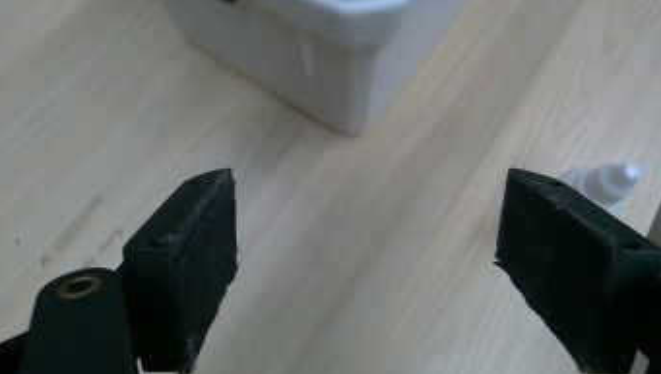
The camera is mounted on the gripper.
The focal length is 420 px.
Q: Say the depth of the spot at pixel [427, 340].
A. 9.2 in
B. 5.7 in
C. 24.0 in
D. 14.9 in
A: A.
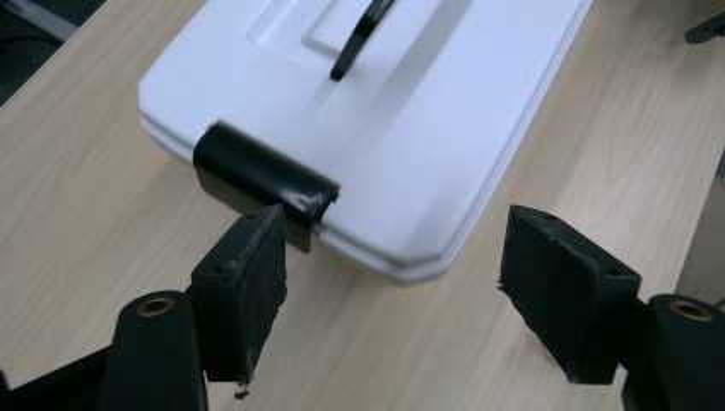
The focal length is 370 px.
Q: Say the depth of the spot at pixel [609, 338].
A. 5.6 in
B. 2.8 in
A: B.
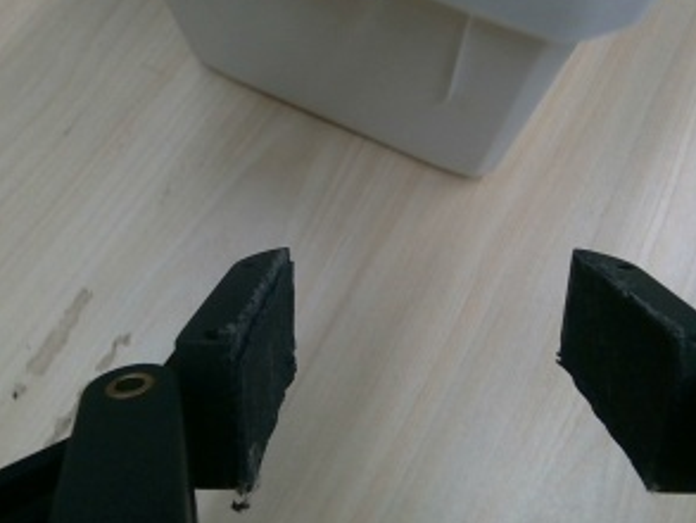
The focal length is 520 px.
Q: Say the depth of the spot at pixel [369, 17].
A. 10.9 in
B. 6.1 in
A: B.
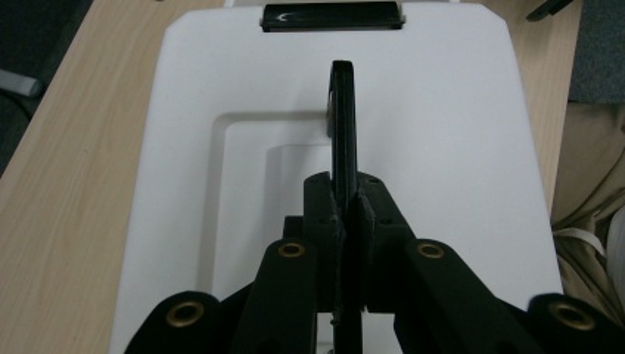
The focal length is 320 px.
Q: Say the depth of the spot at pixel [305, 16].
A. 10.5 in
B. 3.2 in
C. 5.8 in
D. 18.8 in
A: C.
